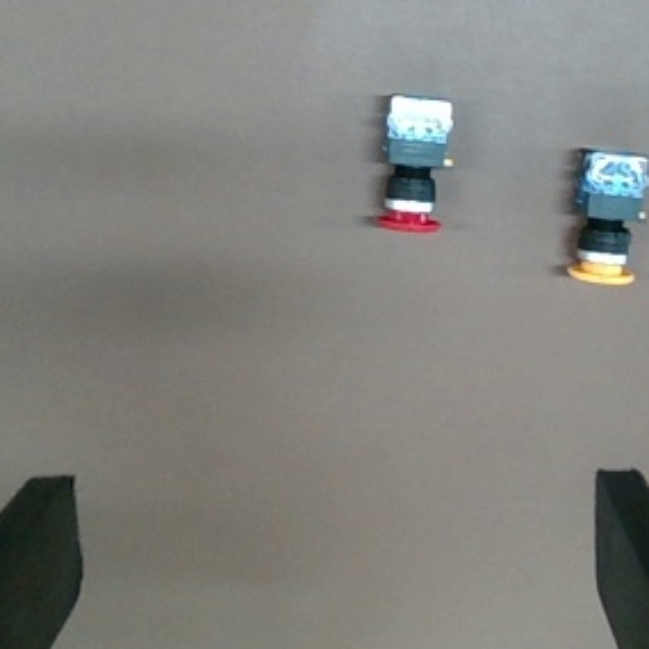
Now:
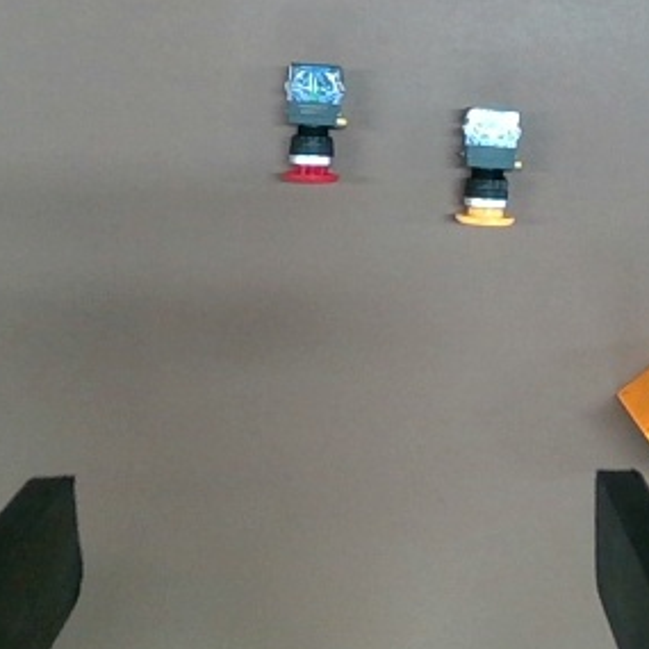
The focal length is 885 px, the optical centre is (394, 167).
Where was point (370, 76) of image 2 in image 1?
[475, 109]
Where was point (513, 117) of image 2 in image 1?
[640, 163]
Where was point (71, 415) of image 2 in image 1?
[114, 489]
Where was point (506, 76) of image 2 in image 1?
[628, 115]
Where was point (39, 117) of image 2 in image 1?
[88, 145]
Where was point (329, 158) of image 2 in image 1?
[430, 203]
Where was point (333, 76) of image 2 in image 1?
[443, 112]
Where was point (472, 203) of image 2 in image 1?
[588, 257]
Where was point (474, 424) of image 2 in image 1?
[570, 498]
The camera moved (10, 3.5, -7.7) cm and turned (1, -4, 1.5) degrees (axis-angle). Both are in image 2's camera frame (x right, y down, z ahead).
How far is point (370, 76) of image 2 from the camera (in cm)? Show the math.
Same point in image 1: (475, 109)
Lens distortion: small
Corrected for the turn = (475, 109) rotated by (-1, 4, -1.5) degrees = (536, 121)
Shift in x = 536 − 370 = 166 px
Pixels from centre = 536 − 394 = 142 px
Depth = (focal length × move right − pixels from centre × move ahead) ÷ shift = (885 × 10 − 142 × (-7.7)) ÷ 166 = (8850 − (-1093.4)) ÷ 166 = 9943.4 ÷ 166 = 59.9 cm
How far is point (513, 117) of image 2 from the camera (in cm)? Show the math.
Same point in image 1: (640, 163)
Lens distortion: small
Corrected for the turn = (640, 163) rotated by (-1, 4, -1.5) degrees = (708, 171)
Shift in x = 708 − 513 = 195 px
Pixels from centre = 708 − 394 = 314 px
Depth = (focal length × move right − pixels from centre × move ahead) ÷ shift = (885 × 10 − 314 × (-7.7)) ÷ 195 = (8850 − (-2417.8)) ÷ 195 = 11267.8 ÷ 195 = 57.8 cm
